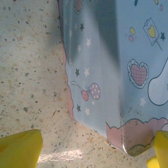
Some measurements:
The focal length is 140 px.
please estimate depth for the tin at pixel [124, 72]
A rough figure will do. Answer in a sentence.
In this image, the depth of the tin at pixel [124, 72] is roughly 0.07 m.

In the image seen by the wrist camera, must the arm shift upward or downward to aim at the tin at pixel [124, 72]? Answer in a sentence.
In image space, the end effector points at the tin at pixel [124, 72] after moving up.

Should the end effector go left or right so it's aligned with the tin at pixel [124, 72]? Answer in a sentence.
To line up with the tin at pixel [124, 72], the gripper must shift right.

